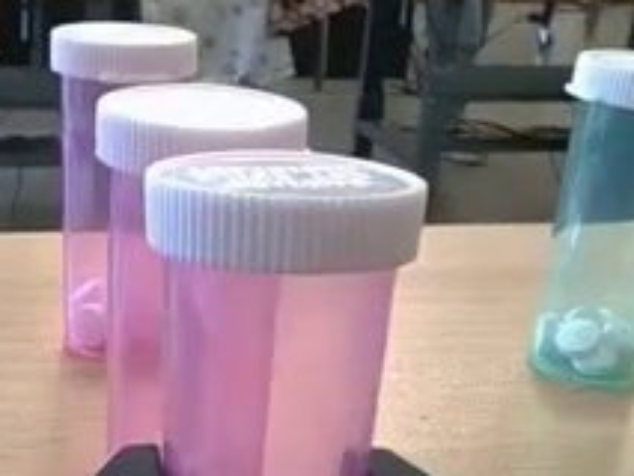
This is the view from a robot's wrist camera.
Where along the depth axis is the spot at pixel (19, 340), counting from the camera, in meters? About 0.193 m from the camera.
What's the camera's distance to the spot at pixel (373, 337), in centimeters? I'd estimate 9.0 cm.
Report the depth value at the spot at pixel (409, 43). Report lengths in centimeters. It's roughly 378.3 cm from the lens.
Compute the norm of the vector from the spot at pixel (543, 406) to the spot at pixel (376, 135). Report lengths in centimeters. Best guess: 356.5 cm.
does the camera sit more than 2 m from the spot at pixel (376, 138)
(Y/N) Y
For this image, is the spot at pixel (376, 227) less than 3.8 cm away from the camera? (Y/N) N
